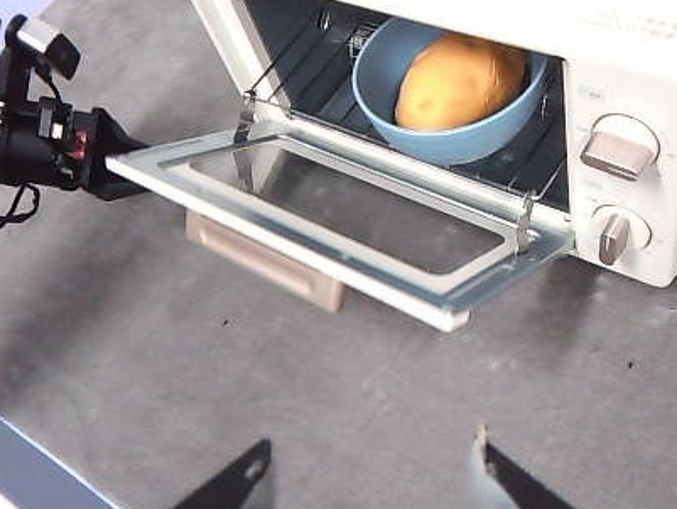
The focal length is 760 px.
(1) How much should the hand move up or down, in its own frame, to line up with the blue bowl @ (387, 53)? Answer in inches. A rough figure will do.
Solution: Move the gripper 2 in up.
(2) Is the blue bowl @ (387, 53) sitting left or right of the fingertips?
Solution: It's right for the blue bowl @ (387, 53).
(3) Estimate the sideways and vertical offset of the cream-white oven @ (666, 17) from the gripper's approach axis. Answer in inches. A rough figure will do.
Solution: It's 6 in right and 3 in up.
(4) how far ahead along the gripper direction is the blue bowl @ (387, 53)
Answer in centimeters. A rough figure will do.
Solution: Estimated 42 cm.
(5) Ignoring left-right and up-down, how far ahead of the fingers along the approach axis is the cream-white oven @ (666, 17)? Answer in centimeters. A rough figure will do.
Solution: Around 28 cm to go.
